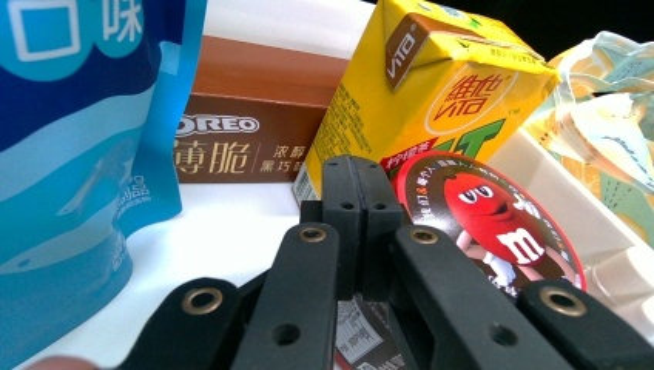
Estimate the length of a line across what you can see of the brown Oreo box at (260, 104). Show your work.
Real size ≈ 7.1 cm
Endpoints: (246, 183), (271, 46)
Size in the image = √((271 - 246)² + (183 - 46)²) = 139 px
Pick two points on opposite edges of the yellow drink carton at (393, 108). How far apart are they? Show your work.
Real size ≈ 7.1 cm
Endpoints: (341, 83), (490, 154)
Size in the image = √((490 - 341)² + (154 - 83)²) = 165 px
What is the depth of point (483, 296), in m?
0.06
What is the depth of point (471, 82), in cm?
10.5
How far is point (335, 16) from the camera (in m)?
0.19
